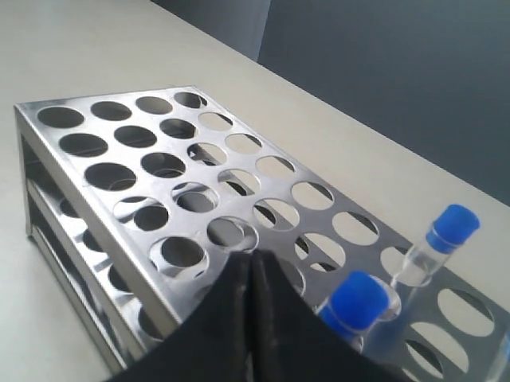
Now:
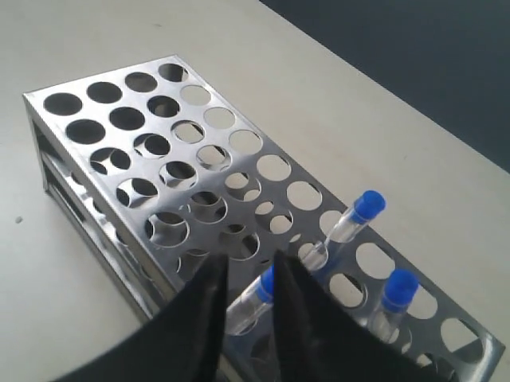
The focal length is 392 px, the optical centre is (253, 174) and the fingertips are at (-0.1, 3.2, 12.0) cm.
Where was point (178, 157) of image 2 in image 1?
[195, 178]
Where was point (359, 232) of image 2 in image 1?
[436, 273]
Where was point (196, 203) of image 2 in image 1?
[217, 234]
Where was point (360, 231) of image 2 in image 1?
[437, 272]
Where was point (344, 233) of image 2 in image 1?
[415, 274]
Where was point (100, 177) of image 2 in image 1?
[102, 201]
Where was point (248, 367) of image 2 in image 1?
out of view
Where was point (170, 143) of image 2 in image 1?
[186, 164]
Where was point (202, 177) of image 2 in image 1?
[226, 201]
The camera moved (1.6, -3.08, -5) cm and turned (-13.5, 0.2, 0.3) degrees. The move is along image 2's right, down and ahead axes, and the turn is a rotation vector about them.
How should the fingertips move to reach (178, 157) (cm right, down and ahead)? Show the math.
In image 1: (195, 178)
Lens distortion: small
With the camera's turn undone = (195, 178) rotated by (13.5, -0.2, -0.3) degrees = (192, 84)
Shift in y = 84 - 157 = -73 px
Pixels from centre = 84 - 174 = -90 px
Depth = (focal length · move down - pixels from centre · move ahead) / shift = (392 · (-3.08) - (-90) · (-5)) / (-73) = (-1207.36 - 450) / (-73) = -1657.36 / (-73) = 22.7 cm
Right of the camera = (x - centre x) · depth / focal length = (178 - 253) · 22.7 / 392 = -4.3 cm
Down from the camera = (y - centre y) · depth / focal length = (157 - 174) · 22.7 / 392 = -1.0 cm
From the fingertips = (right, down, depth) - fingertips = (-4.3, -1.0, 22.7) - (-0.1, 3.2, 12.0) = (-4.2, -4.2, 10.7) cm
Between the fingers? no
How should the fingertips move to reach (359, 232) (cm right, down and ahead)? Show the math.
In image 1: (436, 273)
Lens distortion: small
With the camera's turn undone = (436, 273) rotated by (13.5, -0.2, -0.3) degrees = (429, 178)
Shift in x = 429 - 359 = 70 px
Pixels from centre = 429 - 253 = 176 px
Depth = (focal length · move right - pixels from centre · move ahead) / shift = (392 · 1.6 - 176 · (-5)) / 70 = (627.2 - (-880)) / 70 = 1507.2 / 70 = 21.5 cm
Right of the camera = (x - centre x) · depth / focal length = (359 - 253) · 21.5 / 392 = 5.8 cm
Down from the camera = (y - centre y) · depth / focal length = (232 - 174) · 21.5 / 392 = 3.2 cm
From the fingertips = (right, down, depth) - fingertips = (5.8, 3.2, 21.5) - (-0.1, 3.2, 12.0) = (5.9, 0.0, 9.5) cm
Between the fingers? no
